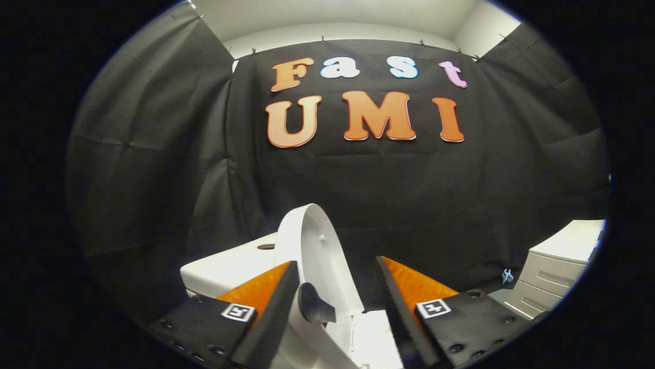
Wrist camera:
Give the 3D distance separating point (x=296, y=92) and point (x=297, y=166).
1. 102 centimeters
2. 187 centimeters
3. 56 centimeters
4. 31 centimeters
3
How far does the camera sit from point (x=396, y=110)?
1. 50 centimeters
2. 98 centimeters
2
Let me know the depth of point (x=297, y=166).
1. 45 centimeters
2. 30 centimeters
3. 67 centimeters
4. 101 centimeters
4
In this photo, does point (x=203, y=115) lie less than 40 centimeters from the point the shot was taken from?
1. Yes
2. No
2
Let me know the depth of point (x=296, y=92).
1. 106 centimeters
2. 179 centimeters
1
what's the real distance point (x=396, y=110) to point (x=203, y=115)
1. 71 centimeters
2. 198 centimeters
3. 119 centimeters
4. 43 centimeters
3
Estimate the camera's range to point (x=228, y=105).
1. 361 centimeters
2. 110 centimeters
3. 242 centimeters
4. 163 centimeters
2
